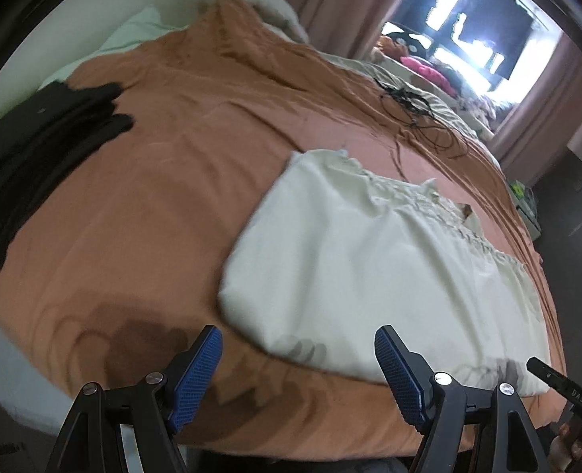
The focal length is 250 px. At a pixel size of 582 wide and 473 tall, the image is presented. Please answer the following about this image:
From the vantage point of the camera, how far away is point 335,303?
0.21 metres

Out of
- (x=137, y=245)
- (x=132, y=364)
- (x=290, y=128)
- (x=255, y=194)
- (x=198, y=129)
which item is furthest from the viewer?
(x=290, y=128)

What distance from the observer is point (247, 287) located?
0.577 ft

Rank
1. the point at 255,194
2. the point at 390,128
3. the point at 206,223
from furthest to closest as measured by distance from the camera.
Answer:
the point at 390,128, the point at 255,194, the point at 206,223

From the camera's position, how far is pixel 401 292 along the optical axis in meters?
0.25

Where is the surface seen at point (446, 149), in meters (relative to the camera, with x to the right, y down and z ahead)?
(0.552, -0.330, 0.723)

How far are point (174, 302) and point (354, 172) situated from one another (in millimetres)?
308

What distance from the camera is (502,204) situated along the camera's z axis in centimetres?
69.5

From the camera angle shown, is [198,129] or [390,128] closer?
[198,129]

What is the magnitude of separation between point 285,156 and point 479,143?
1.19 metres

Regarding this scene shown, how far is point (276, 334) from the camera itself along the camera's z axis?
173 millimetres

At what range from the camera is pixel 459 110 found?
1295 millimetres

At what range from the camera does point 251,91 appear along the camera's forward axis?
21.11 inches

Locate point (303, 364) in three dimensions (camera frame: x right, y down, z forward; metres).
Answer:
(0.009, 0.098, 0.172)

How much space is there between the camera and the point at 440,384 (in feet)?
0.20

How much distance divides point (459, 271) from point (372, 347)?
0.696 ft

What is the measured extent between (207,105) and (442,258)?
50.0cm

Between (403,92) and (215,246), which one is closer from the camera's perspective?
(215,246)

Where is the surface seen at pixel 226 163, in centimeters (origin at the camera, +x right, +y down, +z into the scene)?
(-8.6, -10.0, 31.5)

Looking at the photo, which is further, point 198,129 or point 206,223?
point 198,129

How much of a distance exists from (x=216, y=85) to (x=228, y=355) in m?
0.57

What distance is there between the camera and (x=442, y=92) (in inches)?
50.13

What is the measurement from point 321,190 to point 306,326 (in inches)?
7.16
